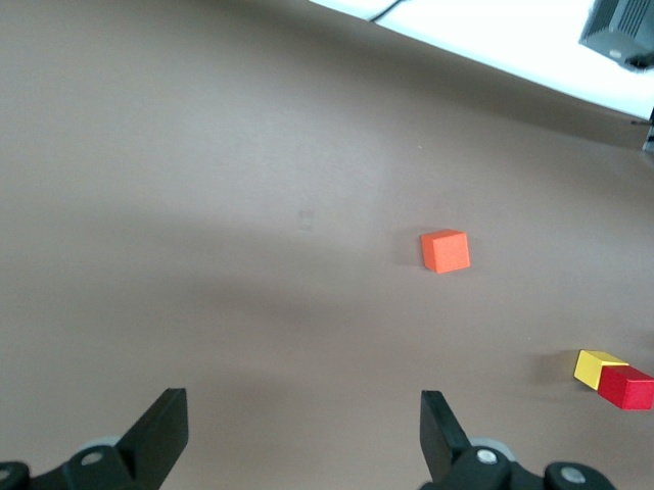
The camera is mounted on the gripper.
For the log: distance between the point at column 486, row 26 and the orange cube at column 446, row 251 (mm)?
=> 317 millimeters.
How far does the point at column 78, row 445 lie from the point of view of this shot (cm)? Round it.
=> 56 centimeters.
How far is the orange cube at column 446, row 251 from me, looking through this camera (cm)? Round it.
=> 55 centimeters.
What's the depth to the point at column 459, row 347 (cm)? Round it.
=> 63 centimeters.
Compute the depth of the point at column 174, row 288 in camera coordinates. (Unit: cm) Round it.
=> 55 centimeters.
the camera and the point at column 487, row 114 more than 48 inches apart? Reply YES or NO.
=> NO.
